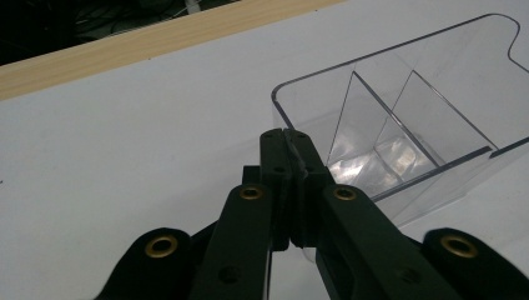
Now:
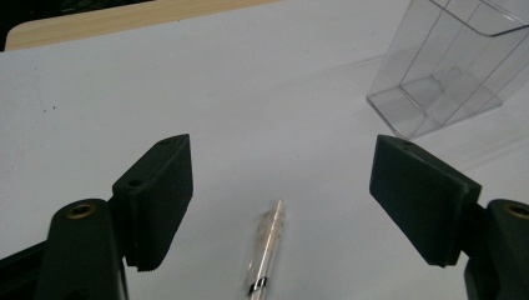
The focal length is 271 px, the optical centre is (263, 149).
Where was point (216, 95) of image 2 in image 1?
[181, 160]
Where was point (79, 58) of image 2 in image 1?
[37, 115]
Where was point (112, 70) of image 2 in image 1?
[71, 130]
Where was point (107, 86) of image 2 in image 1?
[63, 152]
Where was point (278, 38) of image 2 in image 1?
[260, 74]
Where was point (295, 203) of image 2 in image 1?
out of view
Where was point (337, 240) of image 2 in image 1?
out of view
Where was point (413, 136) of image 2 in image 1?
[422, 212]
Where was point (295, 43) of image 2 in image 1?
[279, 80]
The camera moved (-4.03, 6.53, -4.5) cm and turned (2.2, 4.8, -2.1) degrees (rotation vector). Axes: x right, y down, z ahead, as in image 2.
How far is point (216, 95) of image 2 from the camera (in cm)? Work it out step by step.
Same point in image 1: (181, 160)
Lens distortion: small
Corrected for the turn = (181, 160) rotated by (-2.2, -4.8, 2.1) degrees = (155, 167)
Disparity in y = 167 - 95 = 72 px
Pixels from centre = 167 - 149 = 18 px
Depth = (focal length × move down - pixels from centre × move ahead) / disparity = (271 × 6.53 - 18 × (-4.5)) / 72 = (1769.63 - (-81)) / 72 = 1850.63 / 72 = 25.7 cm
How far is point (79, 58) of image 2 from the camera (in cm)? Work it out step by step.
Same point in image 1: (37, 115)
Lens distortion: small
Corrected for the turn = (37, 115) rotated by (-2.2, -4.8, 2.1) degrees = (-2, 114)
Disparity in x = -2 - 79 = -81 px
Pixels from centre = -2 - 263 = -265 px
Depth = (focal length × move right - pixels from centre × move ahead) / disparity = (271 × (-4.03) - (-265) × (-4.5)) / (-81) = (-1092.13 - 1192.5) / (-81) = -2284.63 / (-81) = 28.2 cm
